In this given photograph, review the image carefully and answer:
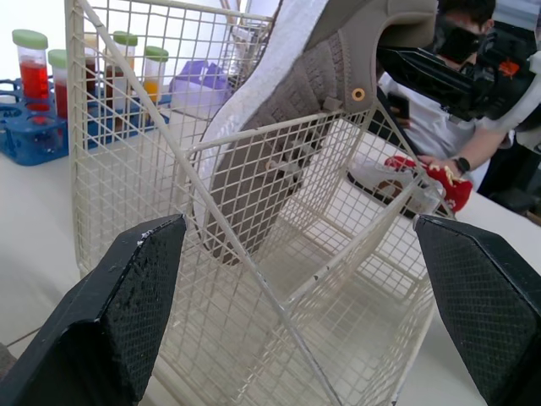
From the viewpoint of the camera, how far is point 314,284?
0.164m

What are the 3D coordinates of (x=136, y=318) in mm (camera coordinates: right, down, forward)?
(-28, 23, 66)

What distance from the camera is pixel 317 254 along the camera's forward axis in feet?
1.322

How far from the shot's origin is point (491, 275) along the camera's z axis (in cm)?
6.6

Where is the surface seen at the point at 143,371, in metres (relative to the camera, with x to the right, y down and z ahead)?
(-0.028, 0.036, 0.069)

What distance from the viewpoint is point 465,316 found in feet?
0.247

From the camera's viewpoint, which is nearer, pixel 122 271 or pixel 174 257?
pixel 122 271

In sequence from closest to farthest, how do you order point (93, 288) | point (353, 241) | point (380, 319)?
point (93, 288), point (353, 241), point (380, 319)

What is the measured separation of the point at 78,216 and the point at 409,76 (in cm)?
26.0

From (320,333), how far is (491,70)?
256 mm

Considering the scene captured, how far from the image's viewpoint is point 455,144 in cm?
106.0

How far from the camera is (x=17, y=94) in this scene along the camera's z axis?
1.343 ft

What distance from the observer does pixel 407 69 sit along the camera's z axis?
242mm

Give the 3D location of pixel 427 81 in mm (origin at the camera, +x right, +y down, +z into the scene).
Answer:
(112, -88, 242)

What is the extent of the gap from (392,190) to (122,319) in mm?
522

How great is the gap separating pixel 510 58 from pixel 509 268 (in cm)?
23.6

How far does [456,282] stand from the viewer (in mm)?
79

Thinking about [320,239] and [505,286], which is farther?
[320,239]

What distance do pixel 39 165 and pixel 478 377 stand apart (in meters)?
0.465

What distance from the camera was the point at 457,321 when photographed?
79 millimetres

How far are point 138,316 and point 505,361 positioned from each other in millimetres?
72

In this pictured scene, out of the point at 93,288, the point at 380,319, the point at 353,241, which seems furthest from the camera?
the point at 380,319

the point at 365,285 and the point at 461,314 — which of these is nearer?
the point at 461,314
